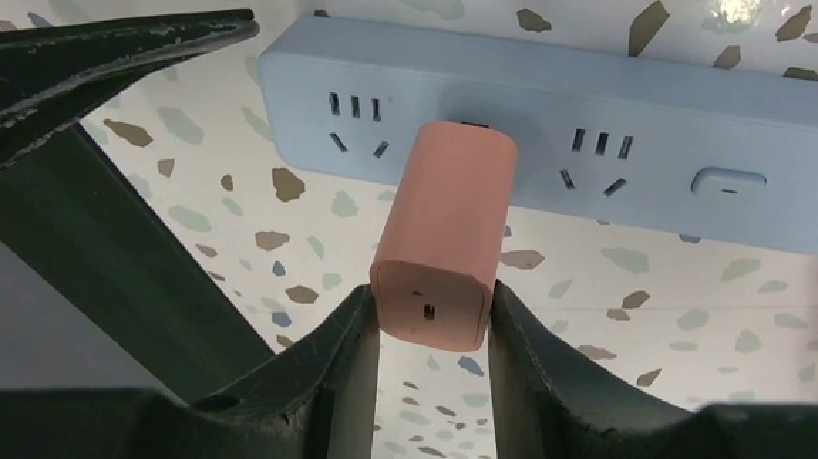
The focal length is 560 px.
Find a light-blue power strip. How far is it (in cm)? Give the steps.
Location: (657, 158)
Edges: (559, 212), (581, 50)
Apparent size = √((581 - 559)² + (212 - 50)²) = 163 px
Physical size ≈ 4.7 cm
Distance from the camera = focal length × physical size / apparent size = 560 × 4.7 / 163 = 16.1 cm
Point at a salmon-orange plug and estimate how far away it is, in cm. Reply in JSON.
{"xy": [444, 236], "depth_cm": 12.0}
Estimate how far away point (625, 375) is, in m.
0.276
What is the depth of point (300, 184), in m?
0.229
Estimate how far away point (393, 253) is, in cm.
11.9
